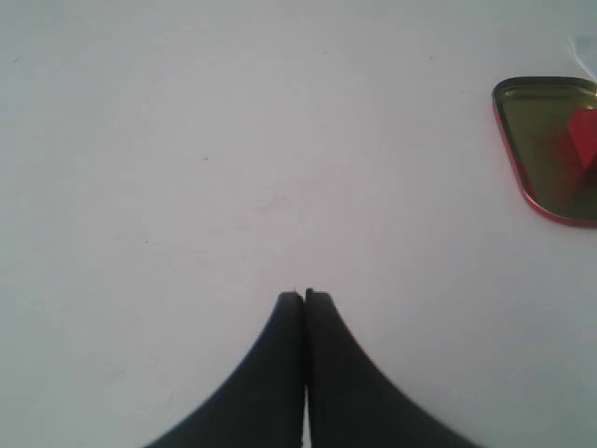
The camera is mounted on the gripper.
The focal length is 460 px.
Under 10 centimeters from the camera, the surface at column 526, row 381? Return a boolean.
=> False
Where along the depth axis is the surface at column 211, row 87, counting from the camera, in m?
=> 0.419 meters
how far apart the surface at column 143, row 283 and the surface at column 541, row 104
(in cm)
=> 33.9 centimeters
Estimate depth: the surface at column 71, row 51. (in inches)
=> 18.4 inches
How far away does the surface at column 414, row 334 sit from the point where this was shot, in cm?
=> 24.6 centimeters
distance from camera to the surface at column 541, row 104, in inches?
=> 15.1 inches
